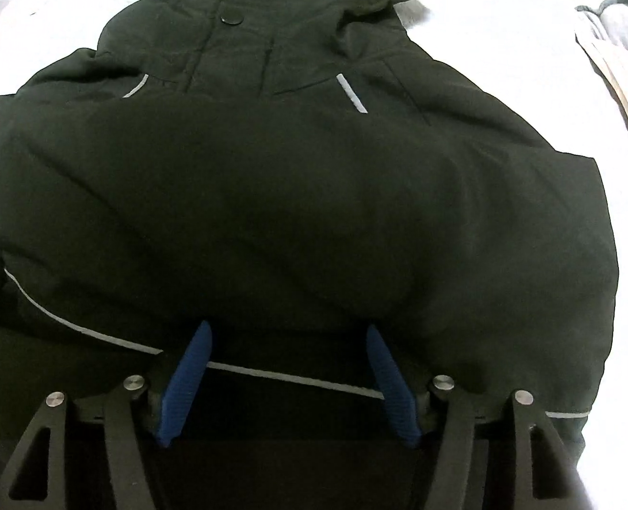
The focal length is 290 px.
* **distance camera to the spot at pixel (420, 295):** 4in
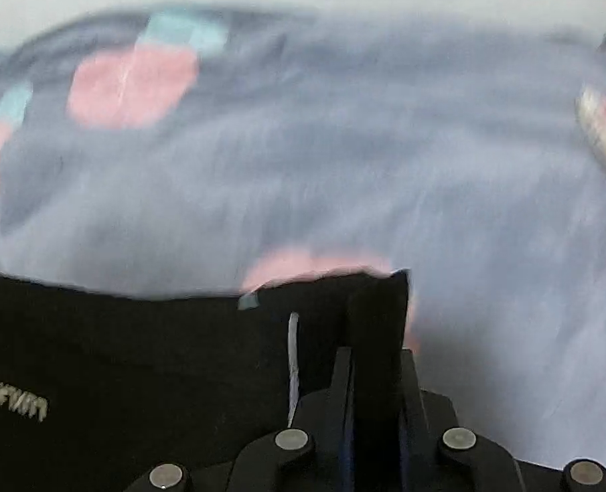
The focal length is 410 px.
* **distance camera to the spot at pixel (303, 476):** 3in
